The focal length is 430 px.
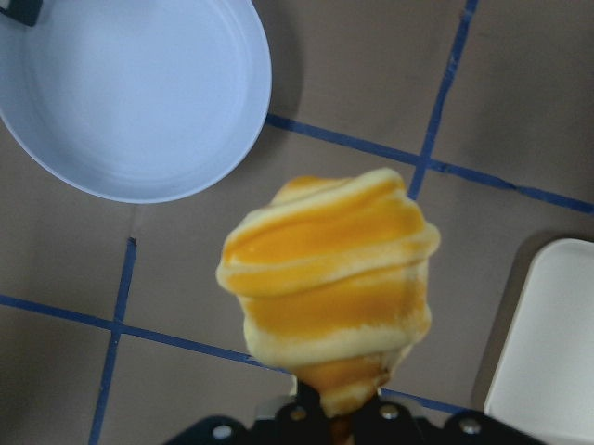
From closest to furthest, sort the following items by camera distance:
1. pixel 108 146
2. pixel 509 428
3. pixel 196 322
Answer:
pixel 509 428 < pixel 108 146 < pixel 196 322

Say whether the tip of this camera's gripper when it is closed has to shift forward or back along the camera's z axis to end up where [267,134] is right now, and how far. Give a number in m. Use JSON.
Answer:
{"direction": "forward", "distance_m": 0.239}

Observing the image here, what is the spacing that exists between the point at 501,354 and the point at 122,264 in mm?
395

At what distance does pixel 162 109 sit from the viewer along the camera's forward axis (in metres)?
0.393

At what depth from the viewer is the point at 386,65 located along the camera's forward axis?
387mm

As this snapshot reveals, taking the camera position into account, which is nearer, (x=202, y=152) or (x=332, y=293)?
(x=332, y=293)

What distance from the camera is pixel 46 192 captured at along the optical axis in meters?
0.412

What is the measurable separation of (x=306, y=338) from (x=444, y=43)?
355 millimetres

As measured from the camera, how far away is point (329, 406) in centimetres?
11.7

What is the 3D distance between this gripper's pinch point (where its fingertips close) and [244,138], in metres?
0.255

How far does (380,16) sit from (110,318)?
0.386m

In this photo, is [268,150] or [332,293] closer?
[332,293]

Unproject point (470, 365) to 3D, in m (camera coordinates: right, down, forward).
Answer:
(0.178, 0.149, 0.449)

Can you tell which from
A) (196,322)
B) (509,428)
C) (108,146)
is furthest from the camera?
(196,322)

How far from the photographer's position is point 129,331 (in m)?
0.439

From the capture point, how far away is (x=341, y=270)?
11.0cm

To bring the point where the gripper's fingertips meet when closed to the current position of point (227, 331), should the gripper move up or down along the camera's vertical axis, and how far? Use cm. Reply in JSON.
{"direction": "down", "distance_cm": 5.3}

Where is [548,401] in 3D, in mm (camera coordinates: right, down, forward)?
(266, 191, 456)

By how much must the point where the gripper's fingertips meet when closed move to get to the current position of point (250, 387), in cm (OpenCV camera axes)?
(-6.3, 11.6, 29.2)

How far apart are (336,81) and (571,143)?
228mm

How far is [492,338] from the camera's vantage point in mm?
443

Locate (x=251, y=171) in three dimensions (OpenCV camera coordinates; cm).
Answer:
(-4.5, -4.8, 40.7)

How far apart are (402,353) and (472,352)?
1.227 feet

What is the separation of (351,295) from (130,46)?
0.362 metres

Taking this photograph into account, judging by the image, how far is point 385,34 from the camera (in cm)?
38.2

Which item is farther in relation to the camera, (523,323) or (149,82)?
(523,323)

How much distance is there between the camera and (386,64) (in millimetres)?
387
